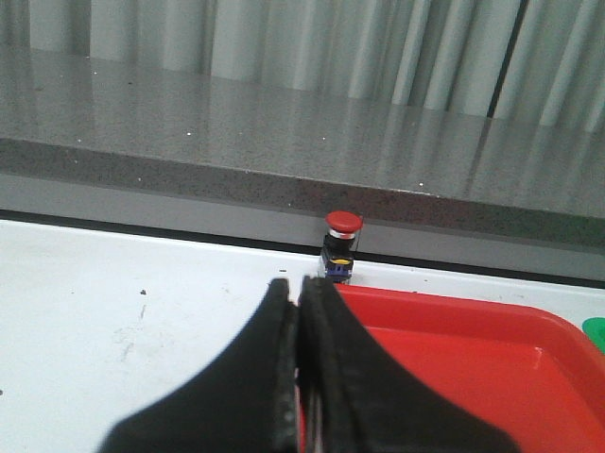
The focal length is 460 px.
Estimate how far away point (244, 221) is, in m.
0.543
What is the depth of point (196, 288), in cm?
45.6
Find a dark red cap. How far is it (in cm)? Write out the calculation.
Position in the image: (341, 221)
Endpoints: (325, 219), (362, 225)
Size in the image = √((362 - 325)² + (225 - 219)²) = 37 px
Physical size ≈ 3.9 cm
Depth = focal length · physical size / size in the image = 460 · 3.9 / 37 = 48.5 cm
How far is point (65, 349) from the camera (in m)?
0.357
